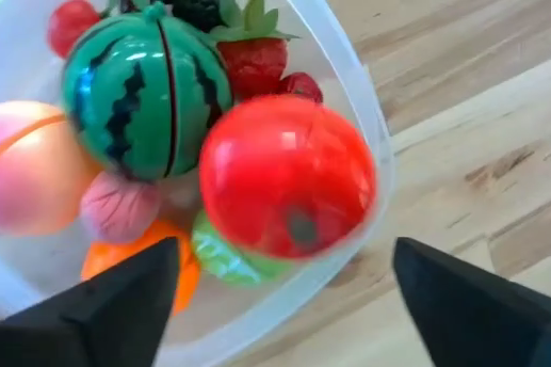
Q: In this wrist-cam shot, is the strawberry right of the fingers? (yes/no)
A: no
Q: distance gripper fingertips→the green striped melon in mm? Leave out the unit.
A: 69
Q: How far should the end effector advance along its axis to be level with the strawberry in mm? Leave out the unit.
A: 43
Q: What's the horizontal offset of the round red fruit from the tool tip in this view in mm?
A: left: 4
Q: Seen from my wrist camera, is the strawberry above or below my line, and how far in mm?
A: up: 59
